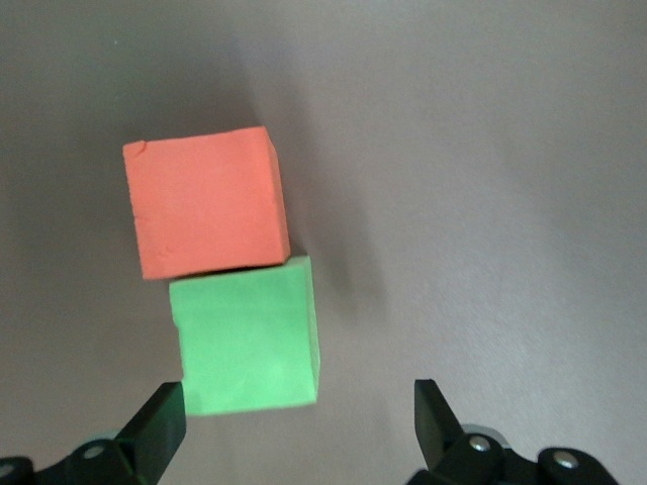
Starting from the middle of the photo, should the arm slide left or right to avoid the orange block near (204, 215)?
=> right
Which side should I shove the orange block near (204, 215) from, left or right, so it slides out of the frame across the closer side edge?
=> right
